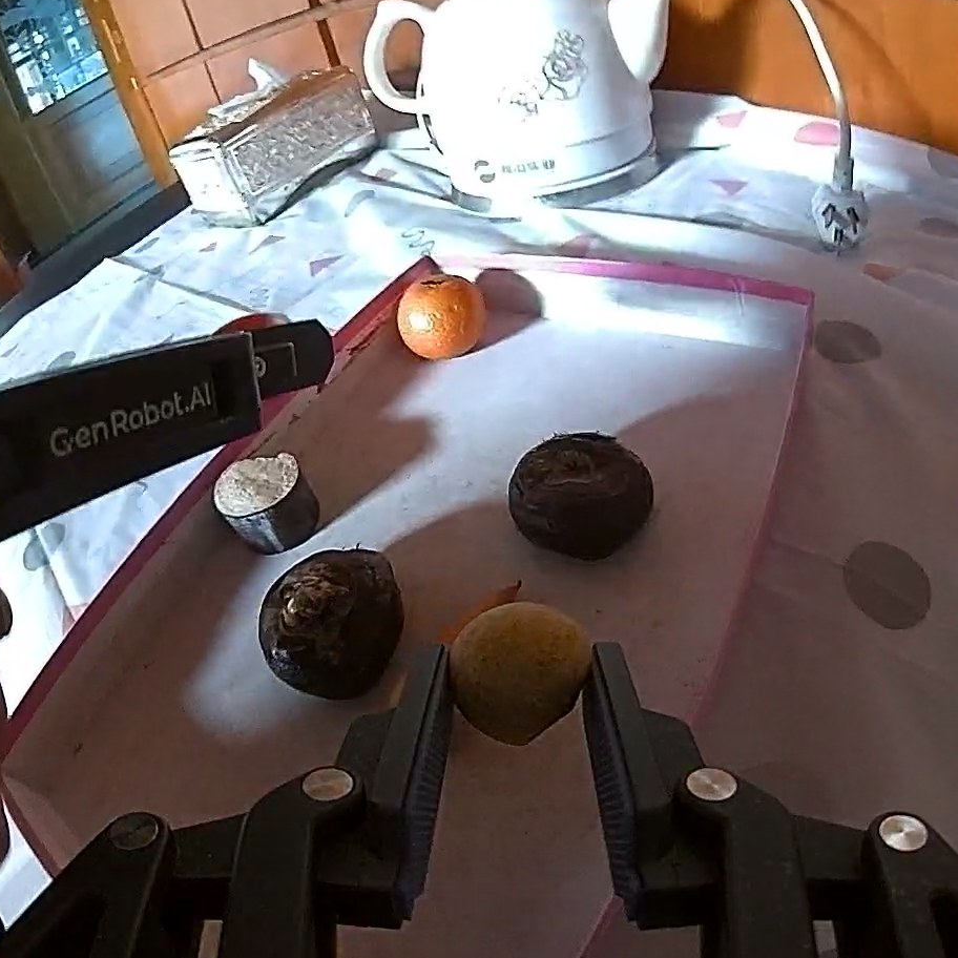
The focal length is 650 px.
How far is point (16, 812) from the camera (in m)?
0.143
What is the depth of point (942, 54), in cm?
27.6
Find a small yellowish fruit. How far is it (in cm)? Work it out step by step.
Location: (520, 667)
Edges: (465, 719), (567, 616)
Apparent size = sqrt((567 - 465)^2 + (719 - 616)^2) = 145 px
True size ≈ 2.7 cm
Depth = focal length * true size / apparent size = 650 * 2.7 / 145 = 12.1 cm
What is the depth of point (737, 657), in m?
0.168
